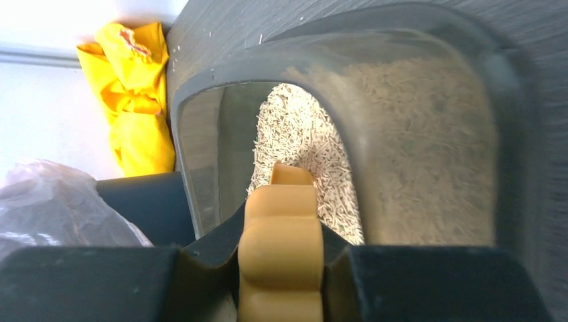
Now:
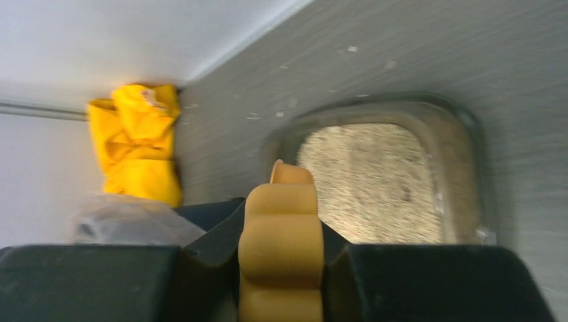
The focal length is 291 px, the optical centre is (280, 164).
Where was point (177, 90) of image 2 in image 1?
[165, 29]
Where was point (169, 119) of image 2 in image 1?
[158, 65]
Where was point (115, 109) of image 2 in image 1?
[104, 54]
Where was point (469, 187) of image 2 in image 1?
hidden
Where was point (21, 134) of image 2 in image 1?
[20, 84]
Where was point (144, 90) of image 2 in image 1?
[122, 31]
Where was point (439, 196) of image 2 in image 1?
hidden
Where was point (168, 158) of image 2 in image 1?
[160, 111]
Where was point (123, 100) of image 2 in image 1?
[105, 44]
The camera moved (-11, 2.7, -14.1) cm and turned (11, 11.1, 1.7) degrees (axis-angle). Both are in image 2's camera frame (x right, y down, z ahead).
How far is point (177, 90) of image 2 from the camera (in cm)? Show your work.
Match in image 1: (165, 29)
Lens distortion: small
With the camera's turn undone = (165, 29) rotated by (-11, -11.1, -1.7) degrees = (101, 87)
Disparity in x = 101 - 177 = -76 px
Pixels from centre = 101 - 280 = -179 px
Depth = (focal length * move right - pixels from centre * move ahead) / disparity = (291 * (-11) - (-179) * (-14.1)) / (-76) = (-3201 - 2523.9) / (-76) = -5724.9 / (-76) = 75.3 cm
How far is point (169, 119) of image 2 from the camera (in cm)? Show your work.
Match in image 1: (158, 65)
Lens distortion: small
With the camera's turn undone = (158, 65) rotated by (-11, -11.1, -1.7) degrees = (90, 122)
Disparity in x = 90 - 169 = -79 px
Pixels from centre = 90 - 280 = -190 px
Depth = (focal length * move right - pixels from centre * move ahead) / disparity = (291 * (-11) - (-190) * (-14.1)) / (-79) = (-3201 - 2679) / (-79) = -5880 / (-79) = 74.4 cm
